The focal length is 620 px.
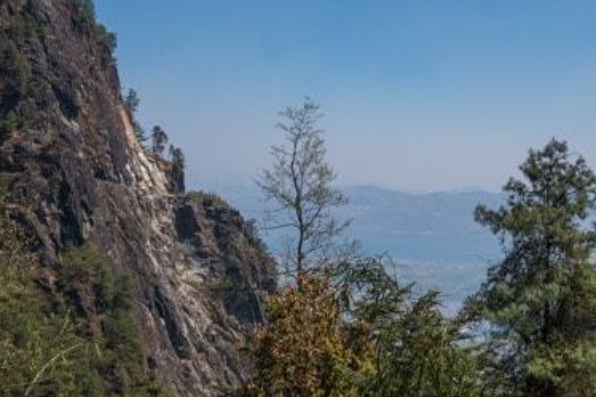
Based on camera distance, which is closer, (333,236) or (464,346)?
(464,346)

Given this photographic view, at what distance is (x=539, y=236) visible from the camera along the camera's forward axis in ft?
51.5

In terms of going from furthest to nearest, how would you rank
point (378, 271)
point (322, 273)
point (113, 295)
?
point (113, 295)
point (322, 273)
point (378, 271)

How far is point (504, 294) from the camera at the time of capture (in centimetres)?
1519

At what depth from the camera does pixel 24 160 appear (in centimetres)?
7865

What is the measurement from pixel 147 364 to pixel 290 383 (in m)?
70.4

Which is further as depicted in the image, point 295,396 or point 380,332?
point 295,396

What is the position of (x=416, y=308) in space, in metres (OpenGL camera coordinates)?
(0.82, -0.75, -4.27)

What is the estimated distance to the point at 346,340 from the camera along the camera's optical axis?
26.9 feet

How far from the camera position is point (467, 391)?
3.76m

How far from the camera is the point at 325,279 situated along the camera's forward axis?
9.54 metres

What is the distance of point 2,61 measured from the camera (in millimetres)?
81186

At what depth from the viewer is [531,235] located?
1571 centimetres

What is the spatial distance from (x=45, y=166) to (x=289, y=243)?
234 feet

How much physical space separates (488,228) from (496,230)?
0.43 metres

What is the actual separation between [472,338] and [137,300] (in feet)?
264

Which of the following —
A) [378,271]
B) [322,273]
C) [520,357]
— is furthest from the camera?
[520,357]

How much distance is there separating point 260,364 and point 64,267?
66891mm

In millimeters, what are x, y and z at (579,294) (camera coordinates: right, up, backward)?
(7009, -2386, -15149)

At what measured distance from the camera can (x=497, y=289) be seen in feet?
50.4

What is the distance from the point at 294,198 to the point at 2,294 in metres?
10.5

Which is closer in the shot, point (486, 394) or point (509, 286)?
point (486, 394)

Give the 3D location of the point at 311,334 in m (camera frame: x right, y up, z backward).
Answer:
(0.20, -1.79, -8.42)
